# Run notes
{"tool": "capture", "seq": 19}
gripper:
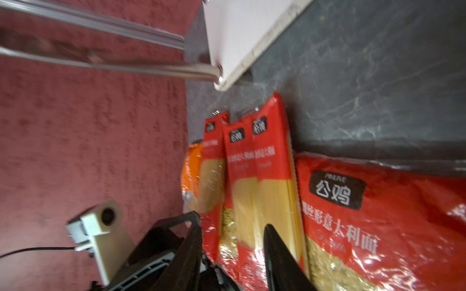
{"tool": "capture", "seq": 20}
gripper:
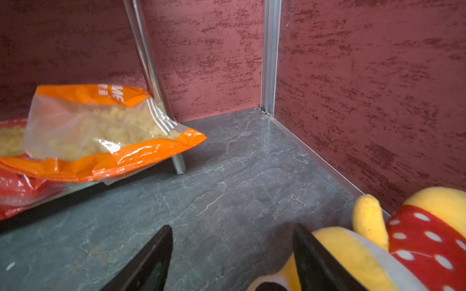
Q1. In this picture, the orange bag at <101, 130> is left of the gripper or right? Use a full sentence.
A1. Relative to my fingers, the orange bag at <101, 130> is on my left.

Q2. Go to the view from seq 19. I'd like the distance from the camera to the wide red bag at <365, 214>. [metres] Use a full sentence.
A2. The estimated depth of the wide red bag at <365, 214> from the camera is 0.128 m.

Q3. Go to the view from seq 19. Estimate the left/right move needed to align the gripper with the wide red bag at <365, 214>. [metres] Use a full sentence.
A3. Relative to the jaws, the side-to-side position of the wide red bag at <365, 214> is 0.108 m to the right.

